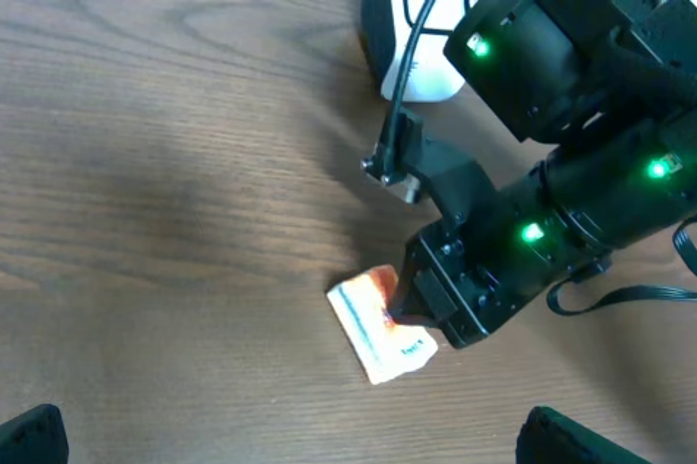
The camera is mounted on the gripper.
Q: From the camera's perspective on the wrist, up or down to point at the white barcode scanner at column 426, row 88?
A: To point straight at the white barcode scanner at column 426, row 88, the robot's hand shifts in its camera picture up.
Q: How far does the white barcode scanner at column 426, row 88 sit to either side of the jaws?
A: The arm's lateral step to align the jaws with the white barcode scanner at column 426, row 88 is 126 mm right.
Q: From the fingertips, how far forward (along the gripper axis) is the white barcode scanner at column 426, row 88?
A: Counting only the direction the gripper points, the white barcode scanner at column 426, row 88 is ahead of the jaw tips by 403 mm.
